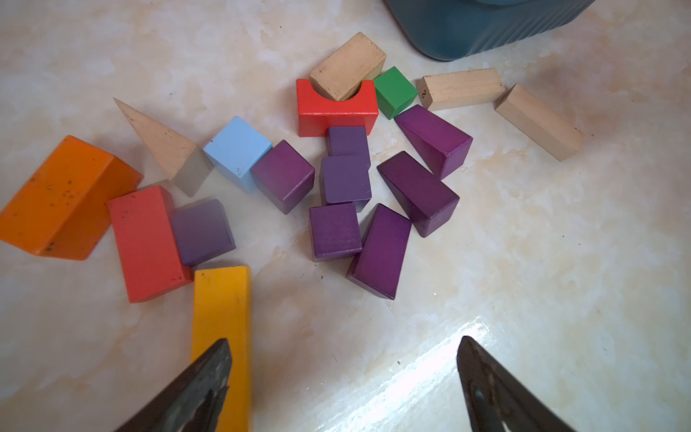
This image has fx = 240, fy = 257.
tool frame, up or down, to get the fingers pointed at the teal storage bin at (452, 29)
Up
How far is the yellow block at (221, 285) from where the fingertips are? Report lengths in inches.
Approx. 3.3 in
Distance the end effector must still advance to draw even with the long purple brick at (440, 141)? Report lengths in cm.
Approx. 12.7 cm
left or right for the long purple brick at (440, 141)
Right
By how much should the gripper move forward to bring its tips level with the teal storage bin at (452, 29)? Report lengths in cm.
Approx. 17.6 cm
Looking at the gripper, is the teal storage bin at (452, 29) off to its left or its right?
Right
